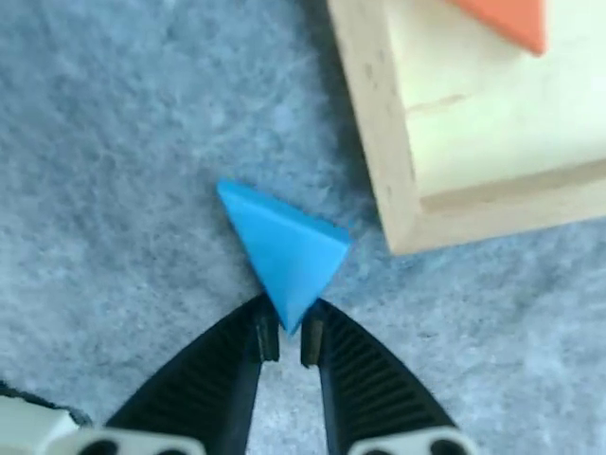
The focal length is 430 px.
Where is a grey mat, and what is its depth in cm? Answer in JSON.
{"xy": [114, 143], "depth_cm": 10.1}
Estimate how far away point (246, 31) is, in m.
0.087
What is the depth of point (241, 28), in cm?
8.6
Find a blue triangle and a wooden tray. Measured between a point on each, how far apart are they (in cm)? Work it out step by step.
Blue triangle: at (284, 247), depth ≈ 10.0 cm
Wooden tray: at (379, 143), depth ≈ 8.7 cm
Gap in the image plane ≈ 3.0 cm
Depth gap = 10.0 - 8.7 = 1.3 cm
Straight-line distance = √(gap in the image plane² + depth gap²) = √(3.0² + 1.3²) = 3.3 cm
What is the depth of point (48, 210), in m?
0.111
